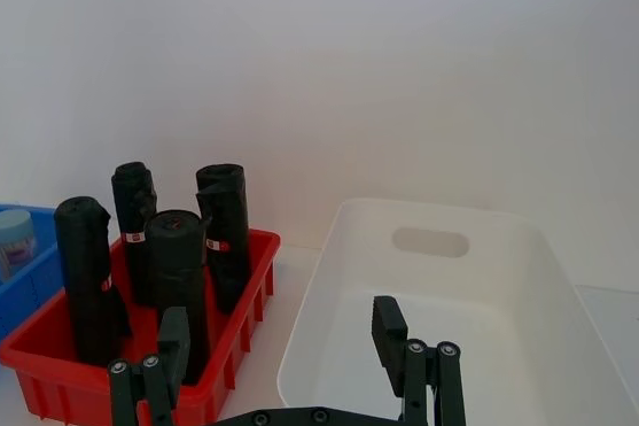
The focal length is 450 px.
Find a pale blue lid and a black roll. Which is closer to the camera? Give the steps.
Pale blue lid: at (8, 226), depth ≈ 50.9 cm
Black roll: at (100, 320), depth ≈ 39.7 cm
Compare the depths: 39.7 < 50.9
Answer: black roll
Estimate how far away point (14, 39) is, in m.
0.63
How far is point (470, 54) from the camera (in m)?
0.48
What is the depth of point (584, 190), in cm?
49.8
